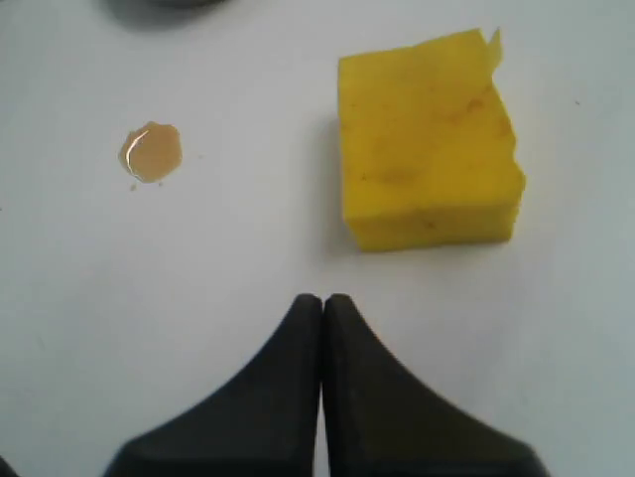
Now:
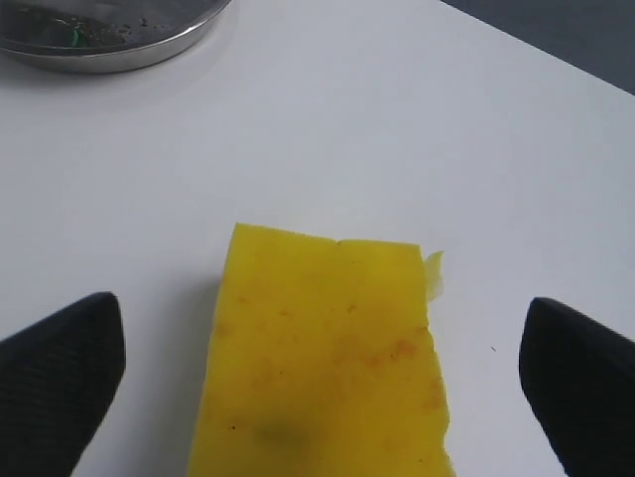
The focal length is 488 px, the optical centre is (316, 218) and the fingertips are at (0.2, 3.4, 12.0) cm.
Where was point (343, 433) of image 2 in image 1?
[438, 167]
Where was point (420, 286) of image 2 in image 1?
[484, 58]
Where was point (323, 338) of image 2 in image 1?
[414, 114]
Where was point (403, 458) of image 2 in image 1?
[483, 171]
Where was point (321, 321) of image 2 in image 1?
[411, 103]
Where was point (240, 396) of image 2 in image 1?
[365, 161]
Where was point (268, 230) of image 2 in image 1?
[361, 55]
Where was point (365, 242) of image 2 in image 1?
[435, 40]
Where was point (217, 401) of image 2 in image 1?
[351, 168]
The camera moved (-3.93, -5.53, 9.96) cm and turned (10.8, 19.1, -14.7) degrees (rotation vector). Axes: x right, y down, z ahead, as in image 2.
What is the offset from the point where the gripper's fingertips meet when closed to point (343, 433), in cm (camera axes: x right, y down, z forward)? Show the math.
In image 1: (438, 167)
Lens distortion: small
With the camera's turn undone = (438, 167) rotated by (-10.8, -19.1, 14.7) degrees = (271, 270)
Shift in y = 270 − 433 = -163 px
Pixels from centre = 270 − 218 = 52 px
Depth = (focal length × move down − pixels from centre × move ahead) / shift = (488 × (-5.53) − 52 × 9.96) / (-163) = (-2698.64 − 517.92) / (-163) = -3216.56 / (-163) = 19.7 cm
Right of the camera = (x − centre x) × depth / focal length = (343 − 316) × 19.7 / 488 = 1.1 cm
Down from the camera = (y − centre y) × depth / focal length = (433 − 218) × 19.7 / 488 = 8.7 cm
Offset = (right, down, depth) − fingertips = (1.1, 8.7, 19.7) − (0.2, 3.4, 12.0) = (0.9, 5.3, 7.7) cm
Would closing now pinch that exact spot? no
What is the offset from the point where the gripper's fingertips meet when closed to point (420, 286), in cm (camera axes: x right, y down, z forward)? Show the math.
In image 1: (484, 58)
Lens distortion: small
With the camera's turn undone = (484, 58) rotated by (-10.8, -19.1, 14.7) degrees = (334, 184)
Shift in y = 184 − 286 = -102 px
Pixels from centre = 184 − 218 = -34 px
Depth = (focal length × move down − pixels from centre × move ahead) / shift = (488 × (-5.53) − (-34) × 9.96) / (-102) = (-2698.64 − (-338.64)) / (-102) = -2360 / (-102) = 23.1 cm
Right of the camera = (x − centre x) × depth / focal length = (420 − 316) × 23.1 / 488 = 4.9 cm
Down from the camera = (y − centre y) × depth / focal length = (286 − 218) × 23.1 / 488 = 3.2 cm
Offset = (right, down, depth) − fingertips = (4.9, 3.2, 23.1) − (0.2, 3.4, 12.0) = (4.7, -0.2, 11.1) cm
Would closing now pinch that exact spot? no
